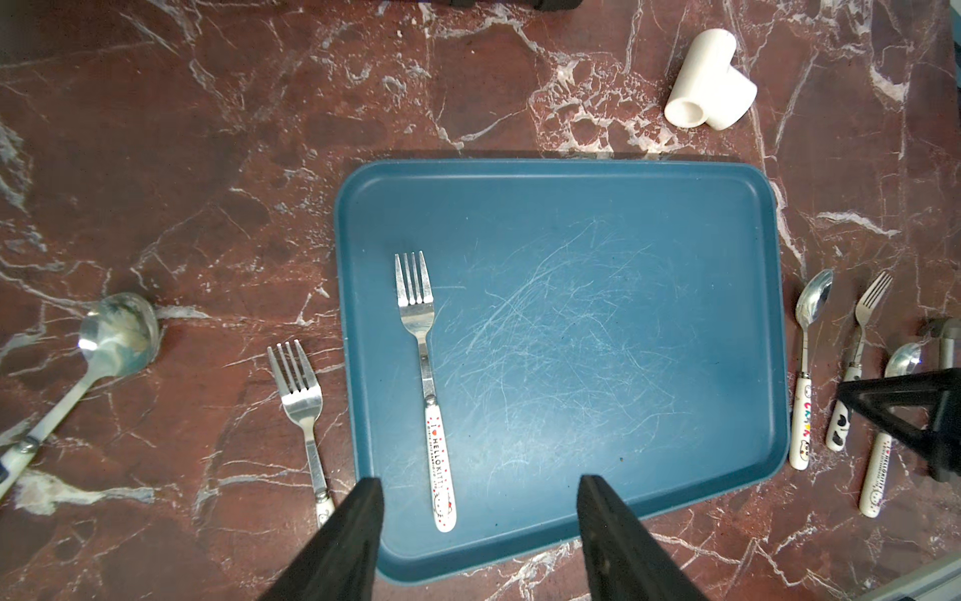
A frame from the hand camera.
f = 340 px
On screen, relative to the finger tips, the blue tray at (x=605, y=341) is higher.
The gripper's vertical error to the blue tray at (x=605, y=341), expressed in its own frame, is 6.2 cm down.
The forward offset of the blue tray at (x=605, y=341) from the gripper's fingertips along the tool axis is 16.6 cm.
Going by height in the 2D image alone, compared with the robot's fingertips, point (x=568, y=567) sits lower.
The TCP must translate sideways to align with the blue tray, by 10.1 cm to the right.
